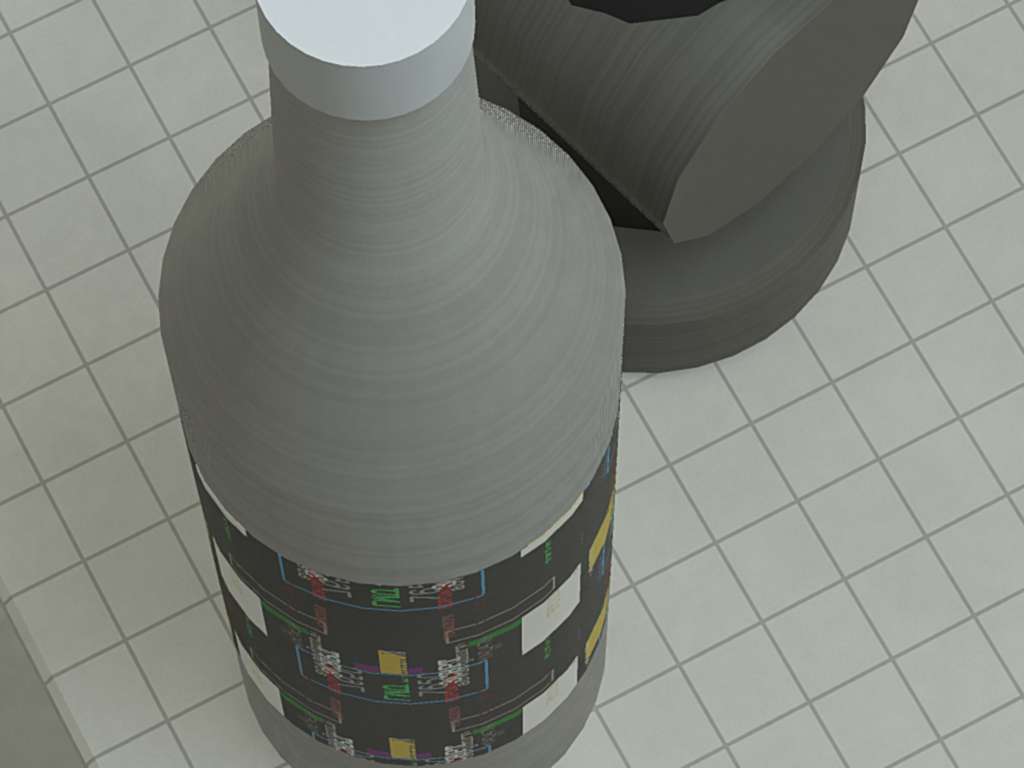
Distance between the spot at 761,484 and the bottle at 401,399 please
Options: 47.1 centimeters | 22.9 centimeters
22.9 centimeters
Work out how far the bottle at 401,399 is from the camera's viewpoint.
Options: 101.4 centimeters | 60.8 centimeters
60.8 centimeters
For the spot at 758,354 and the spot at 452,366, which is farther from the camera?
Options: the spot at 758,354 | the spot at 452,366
the spot at 758,354
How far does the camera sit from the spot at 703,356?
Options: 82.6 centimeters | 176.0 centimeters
82.6 centimeters
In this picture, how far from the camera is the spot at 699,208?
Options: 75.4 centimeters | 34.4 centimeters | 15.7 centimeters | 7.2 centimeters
75.4 centimeters
